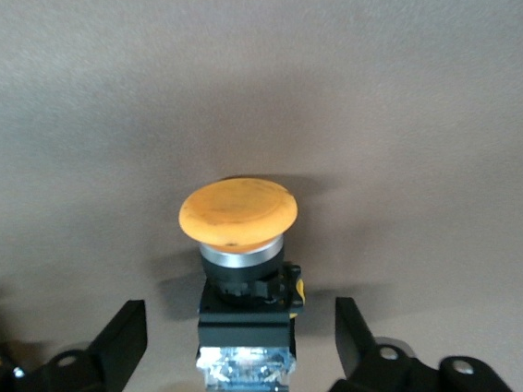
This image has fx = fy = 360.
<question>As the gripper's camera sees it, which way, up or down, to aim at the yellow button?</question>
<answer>up</answer>
